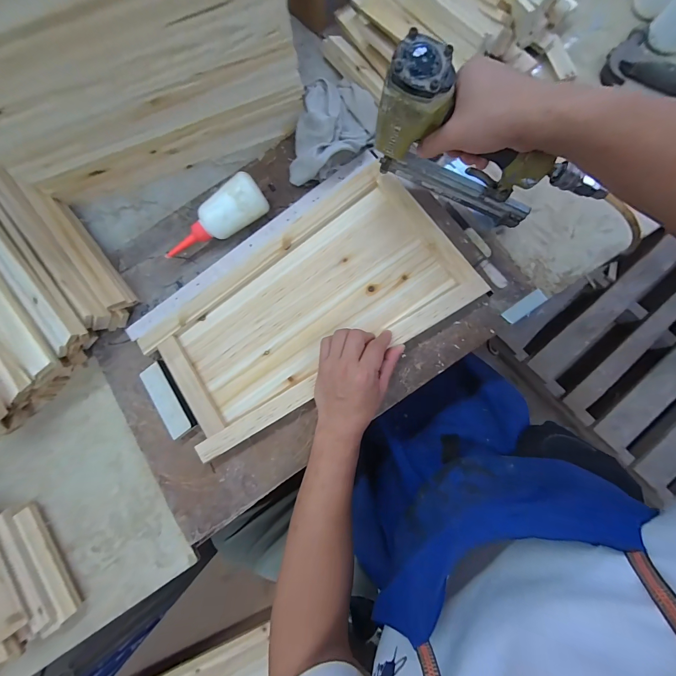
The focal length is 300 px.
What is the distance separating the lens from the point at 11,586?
0.393 m

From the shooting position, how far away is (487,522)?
0.932 ft

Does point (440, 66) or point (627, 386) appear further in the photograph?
point (627, 386)

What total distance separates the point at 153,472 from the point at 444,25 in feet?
2.443

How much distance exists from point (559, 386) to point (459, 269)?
2.630ft

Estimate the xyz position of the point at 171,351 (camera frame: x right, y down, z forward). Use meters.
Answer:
(-0.240, 0.019, 0.433)

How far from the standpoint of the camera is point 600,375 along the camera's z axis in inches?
37.09

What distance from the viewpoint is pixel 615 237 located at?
1.395 ft

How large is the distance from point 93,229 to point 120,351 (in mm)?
221

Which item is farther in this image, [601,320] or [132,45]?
[601,320]

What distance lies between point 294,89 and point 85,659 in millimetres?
1791

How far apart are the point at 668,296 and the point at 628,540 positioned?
1112mm

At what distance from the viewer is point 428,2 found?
415mm

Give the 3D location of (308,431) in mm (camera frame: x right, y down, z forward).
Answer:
(-42, 130, 418)

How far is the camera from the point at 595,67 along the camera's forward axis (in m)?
0.464

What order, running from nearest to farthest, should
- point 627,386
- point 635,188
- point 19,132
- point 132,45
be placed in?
point 635,188
point 132,45
point 19,132
point 627,386

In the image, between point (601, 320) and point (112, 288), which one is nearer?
point (112, 288)

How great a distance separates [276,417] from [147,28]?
0.476 m

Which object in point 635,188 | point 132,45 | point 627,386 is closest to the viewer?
point 635,188

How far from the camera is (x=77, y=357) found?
0.447m

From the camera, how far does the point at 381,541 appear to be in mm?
447

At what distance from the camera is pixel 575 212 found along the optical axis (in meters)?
0.440

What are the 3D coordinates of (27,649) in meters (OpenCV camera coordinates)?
(-0.409, 0.411, 0.396)
